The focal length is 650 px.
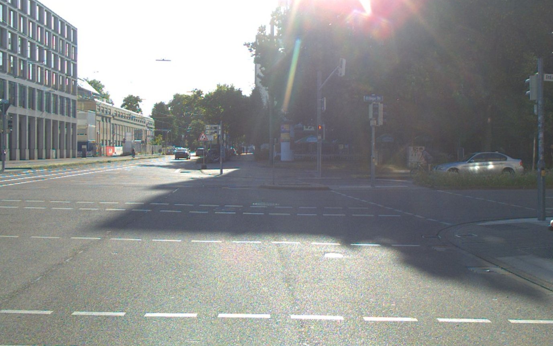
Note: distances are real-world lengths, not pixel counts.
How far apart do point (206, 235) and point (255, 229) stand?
134cm

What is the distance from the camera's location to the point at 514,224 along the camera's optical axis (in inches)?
555

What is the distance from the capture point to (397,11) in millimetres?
42417

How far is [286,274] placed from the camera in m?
8.46

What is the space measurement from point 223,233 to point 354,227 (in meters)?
3.00

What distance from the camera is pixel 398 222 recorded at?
49.1 ft

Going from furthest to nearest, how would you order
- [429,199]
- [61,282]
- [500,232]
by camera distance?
[429,199] → [500,232] → [61,282]

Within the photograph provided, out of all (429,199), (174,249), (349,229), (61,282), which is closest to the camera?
(61,282)

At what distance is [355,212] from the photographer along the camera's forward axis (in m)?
16.8

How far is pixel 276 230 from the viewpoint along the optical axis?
13.0 metres

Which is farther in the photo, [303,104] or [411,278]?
[303,104]

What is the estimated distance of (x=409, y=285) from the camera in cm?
804

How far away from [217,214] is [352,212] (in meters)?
3.53

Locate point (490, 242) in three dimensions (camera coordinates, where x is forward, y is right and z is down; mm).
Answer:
(11359, 3721, 1158)

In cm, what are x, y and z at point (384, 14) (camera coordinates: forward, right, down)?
(4443, 741, -1042)

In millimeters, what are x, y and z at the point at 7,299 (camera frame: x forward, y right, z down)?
(6712, -2781, 1245)

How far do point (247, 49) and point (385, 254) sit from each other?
43.2 m

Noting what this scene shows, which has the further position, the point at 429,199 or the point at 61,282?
the point at 429,199

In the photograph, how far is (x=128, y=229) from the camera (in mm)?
12640

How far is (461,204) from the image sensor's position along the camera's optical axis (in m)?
19.1

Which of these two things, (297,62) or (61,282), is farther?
(297,62)

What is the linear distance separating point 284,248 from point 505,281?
12.1 feet

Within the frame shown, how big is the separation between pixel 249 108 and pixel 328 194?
182 ft
